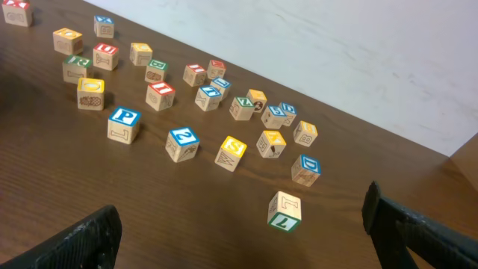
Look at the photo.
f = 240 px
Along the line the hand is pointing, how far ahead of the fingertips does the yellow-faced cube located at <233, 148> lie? 21.0 centimetres.
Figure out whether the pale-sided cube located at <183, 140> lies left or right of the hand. Left.
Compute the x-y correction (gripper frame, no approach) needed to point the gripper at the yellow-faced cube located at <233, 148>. 0.6 centimetres left / 7.9 centimetres down.
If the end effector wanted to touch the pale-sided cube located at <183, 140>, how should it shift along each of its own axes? 6.7 centimetres left / 6.0 centimetres down / 19.4 centimetres forward.
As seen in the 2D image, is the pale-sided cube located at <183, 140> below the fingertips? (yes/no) No.
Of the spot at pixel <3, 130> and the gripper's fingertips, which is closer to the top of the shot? The spot at pixel <3, 130>.
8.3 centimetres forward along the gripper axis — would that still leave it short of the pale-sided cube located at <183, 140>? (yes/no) Yes.
